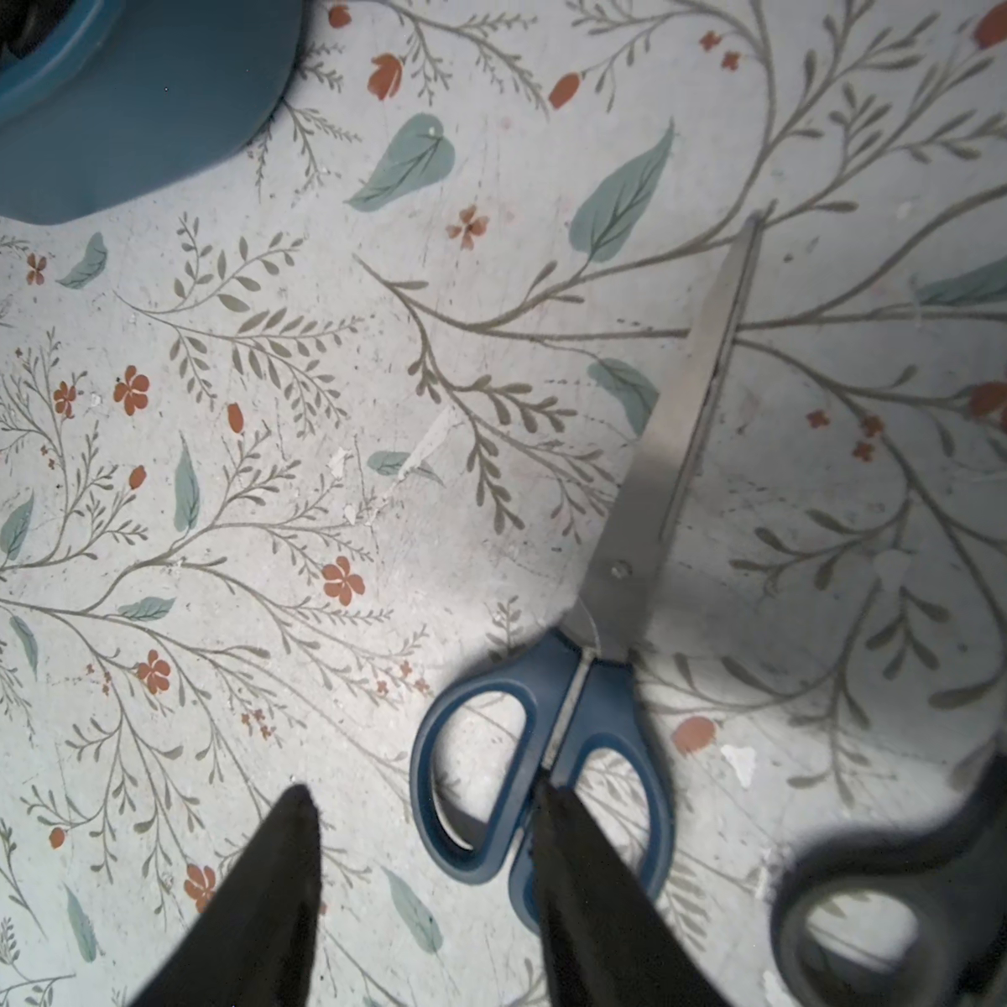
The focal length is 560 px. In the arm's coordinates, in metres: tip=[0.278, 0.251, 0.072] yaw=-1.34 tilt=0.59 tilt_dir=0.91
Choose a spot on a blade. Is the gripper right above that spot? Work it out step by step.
Blade: pixel (606, 623)
Spot straight below the gripper: (517, 704)
Error right in the image ≈ 0.021 m
Error up in the image ≈ 0.021 m
Image right, in the arm's axes = (cos(yaw), sin(yaw)) = (cos(-1.34), sin(-1.34)) = (0.229, -0.973)
Image up, in the arm's axes = (-sin(yaw), cos(yaw)) = (0.973, 0.229)
Move = error right * image right + error up * image up = 0.021 * (0.229, -0.973) + 0.021 * (0.973, 0.229) = (0.025, -0.016) m
New position = tip + move = (0.278, 0.251) + (0.025, -0.016) = (0.303, 0.235) m
Distance to move = sqrt(0.025^2 + (-0.016)^2) = 0.030 m
Lined up (within 0.02 m)? 0.030 >= 0.02, so no
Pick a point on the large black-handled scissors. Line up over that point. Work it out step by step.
Large black-handled scissors: pixel (1004, 883)
Spot straight below the gripper: (517, 704)
Error right in the image ≈ 0.097 m
Error up in the image ≈ -0.020 m
Image right, in the arm's axes = (cos(yaw), sin(yaw)) = (cos(-1.34), sin(-1.34)) = (0.229, -0.973)
Image up, in the arm's axes = (-sin(yaw), cos(yaw)) = (0.973, 0.229)
Move = error right * image right + error up * image up = 0.097 * (0.229, -0.973) + (-0.020) * (0.973, 0.229) = (0.003, -0.099) m
New position = tip + move = (0.278, 0.251) + (0.003, -0.099) = (0.281, 0.152) m
Distance to move = sqrt(0.003^2 + (-0.099)^2) = 0.099 m
Lined up before the move (within 0.02 m)? 0.099 >= 0.02, so no
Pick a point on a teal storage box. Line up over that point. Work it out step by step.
Teal storage box: pixel (148, 89)
Spot straight below the gripper: (517, 704)
Error right in the image ≈ -0.084 m
Error up in the image ≈ 0.143 m
Image right, in the arm's axes = (cos(yaw), sin(yaw)) = (cos(-1.34), sin(-1.34)) = (0.229, -0.973)
Image up, in the arm's axes = (-sin(yaw), cos(yaw)) = (0.973, 0.229)
Move = error right * image right + error up * image up = -0.084 * (0.229, -0.973) + 0.143 * (0.973, 0.229) = (0.120, 0.114) m
New position = tip + move = (0.278, 0.251) + (0.120, 0.114) = (0.398, 0.365) m
Distance to move = sqrt(0.120^2 + 0.114^2) = 0.166 m
Lined up before the move (within 0.02 m)? 0.166 >= 0.02, so no
